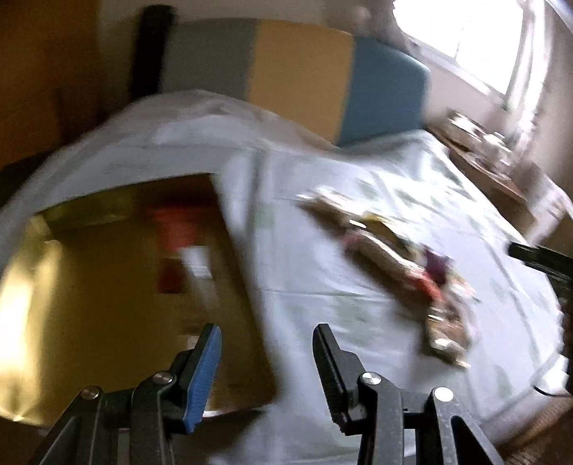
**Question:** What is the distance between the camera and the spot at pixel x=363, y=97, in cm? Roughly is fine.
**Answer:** 88 centimeters

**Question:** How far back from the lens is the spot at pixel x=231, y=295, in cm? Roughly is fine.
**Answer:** 24 centimeters

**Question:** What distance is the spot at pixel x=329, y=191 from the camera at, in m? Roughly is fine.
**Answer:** 0.41 meters

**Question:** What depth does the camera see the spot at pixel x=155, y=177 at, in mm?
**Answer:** 381 millimeters

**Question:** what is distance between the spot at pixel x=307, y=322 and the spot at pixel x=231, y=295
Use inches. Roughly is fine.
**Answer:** 3 inches

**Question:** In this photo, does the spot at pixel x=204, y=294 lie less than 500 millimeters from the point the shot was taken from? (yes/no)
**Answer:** yes

